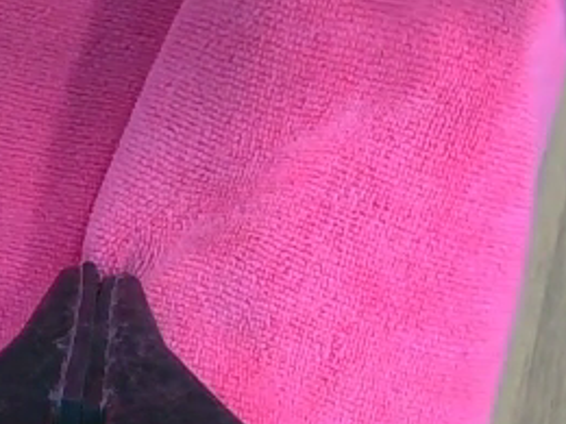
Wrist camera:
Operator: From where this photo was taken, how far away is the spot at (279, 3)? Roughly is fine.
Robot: As far as I can tell, the spot at (279, 3) is 14 cm from the camera.
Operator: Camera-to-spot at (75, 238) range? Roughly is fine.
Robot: The depth of the spot at (75, 238) is 17 cm.
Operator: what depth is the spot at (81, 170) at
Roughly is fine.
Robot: The distance between the lens and the spot at (81, 170) is 17 cm.
